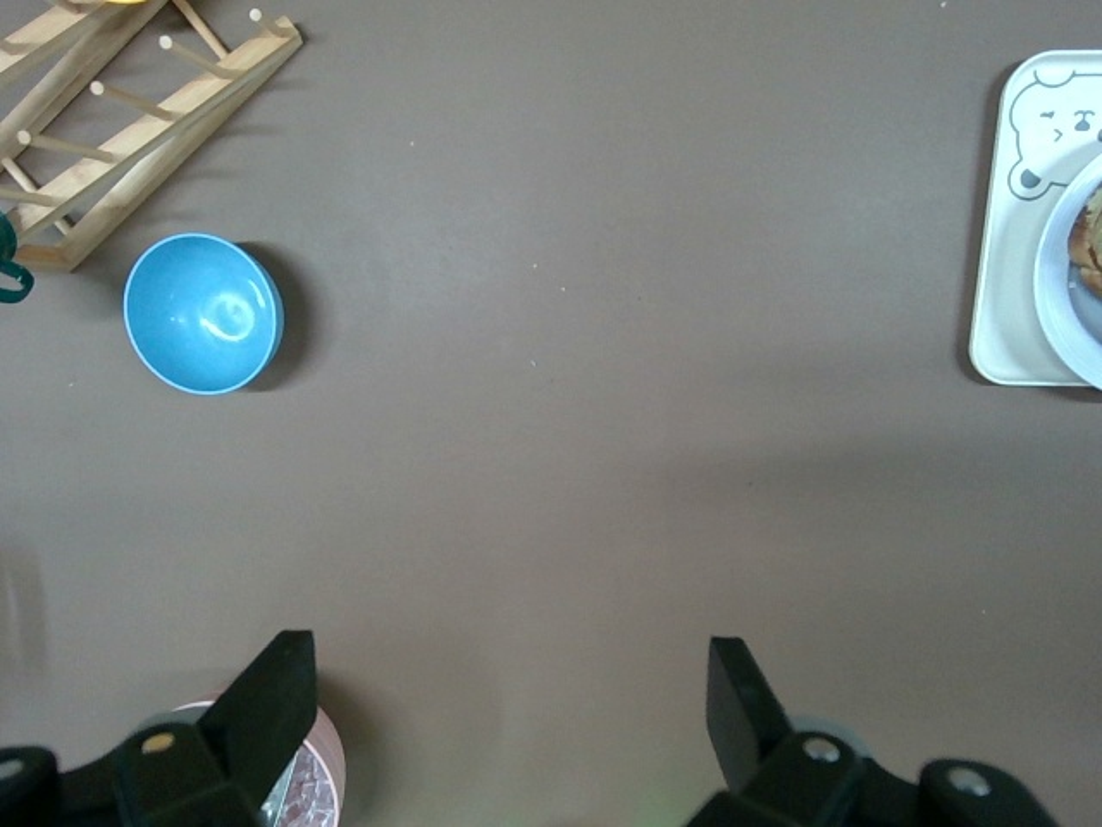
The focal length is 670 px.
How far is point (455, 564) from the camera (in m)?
0.641
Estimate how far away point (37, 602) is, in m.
0.674
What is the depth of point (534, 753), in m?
0.670
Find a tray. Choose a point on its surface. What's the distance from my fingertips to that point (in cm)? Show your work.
Where the fingertips would meet: at (514, 673), depth ≈ 16.4 cm
Tray: at (1016, 259), depth ≈ 56.5 cm
Ahead = object depth - fingertip depth = 56.5 - 16.4 = 40.1 cm
Right of the fingertips ≈ 40.4 cm
Down from the fingertips ≈ -20.0 cm
Straight-line distance = √(ahead² + right² + down²) = √(40.1² + 40.4² + (-20.0)²) = 60.3 cm
